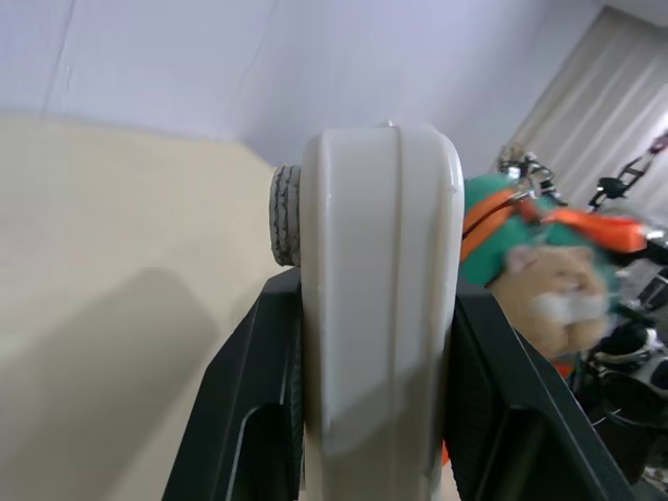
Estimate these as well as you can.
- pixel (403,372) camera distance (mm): 71
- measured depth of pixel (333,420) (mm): 73
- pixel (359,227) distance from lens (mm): 70
